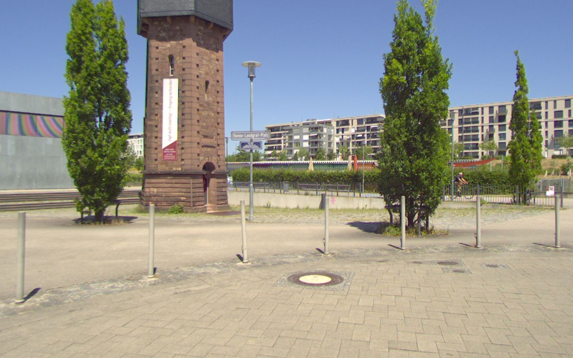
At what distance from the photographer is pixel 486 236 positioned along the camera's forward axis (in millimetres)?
9135

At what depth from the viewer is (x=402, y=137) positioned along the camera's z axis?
9.21 m

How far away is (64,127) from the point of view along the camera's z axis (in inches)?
460

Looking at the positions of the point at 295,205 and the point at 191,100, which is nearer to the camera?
the point at 191,100

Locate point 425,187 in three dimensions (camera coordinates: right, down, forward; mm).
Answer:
(3111, 171, 9273)

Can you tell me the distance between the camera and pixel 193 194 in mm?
26168

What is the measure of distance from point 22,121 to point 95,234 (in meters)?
34.0

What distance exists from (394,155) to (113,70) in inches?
315

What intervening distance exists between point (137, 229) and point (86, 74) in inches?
172

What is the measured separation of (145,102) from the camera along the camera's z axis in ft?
94.9

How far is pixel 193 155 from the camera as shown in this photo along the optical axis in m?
26.4

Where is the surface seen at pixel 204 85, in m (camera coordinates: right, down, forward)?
(-5.43, -5.93, 27.21)

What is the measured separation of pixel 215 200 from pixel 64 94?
1668 centimetres

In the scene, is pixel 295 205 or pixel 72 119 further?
pixel 295 205

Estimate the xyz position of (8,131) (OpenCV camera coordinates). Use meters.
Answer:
(-24.37, -3.99, 36.13)

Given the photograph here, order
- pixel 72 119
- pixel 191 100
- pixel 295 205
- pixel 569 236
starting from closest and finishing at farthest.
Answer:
1. pixel 569 236
2. pixel 72 119
3. pixel 191 100
4. pixel 295 205

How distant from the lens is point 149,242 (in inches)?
331

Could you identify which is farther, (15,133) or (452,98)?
(15,133)

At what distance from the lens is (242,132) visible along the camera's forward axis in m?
12.7

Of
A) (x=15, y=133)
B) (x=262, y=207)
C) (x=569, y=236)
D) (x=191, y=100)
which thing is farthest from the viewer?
(x=15, y=133)

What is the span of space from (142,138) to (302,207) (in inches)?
486

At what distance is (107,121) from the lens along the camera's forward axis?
1234cm

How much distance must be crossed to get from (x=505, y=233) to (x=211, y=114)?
21444mm
